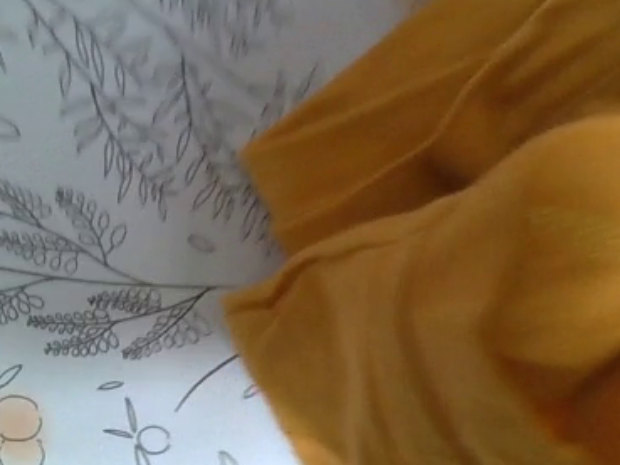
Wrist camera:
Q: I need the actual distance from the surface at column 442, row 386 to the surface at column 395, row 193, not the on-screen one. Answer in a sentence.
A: Taking depth into account, the surface at column 442, row 386 and the surface at column 395, row 193 are 1.8 inches apart.
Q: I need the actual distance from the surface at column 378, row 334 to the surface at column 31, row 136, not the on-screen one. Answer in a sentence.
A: Taking depth into account, the surface at column 378, row 334 and the surface at column 31, row 136 are 3.4 inches apart.
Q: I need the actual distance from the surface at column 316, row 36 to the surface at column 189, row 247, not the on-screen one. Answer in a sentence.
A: Taking depth into account, the surface at column 316, row 36 and the surface at column 189, row 247 are 2.1 inches apart.
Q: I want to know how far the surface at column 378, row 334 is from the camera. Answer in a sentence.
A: In camera coordinates, the surface at column 378, row 334 has a depth of 3.9 inches.
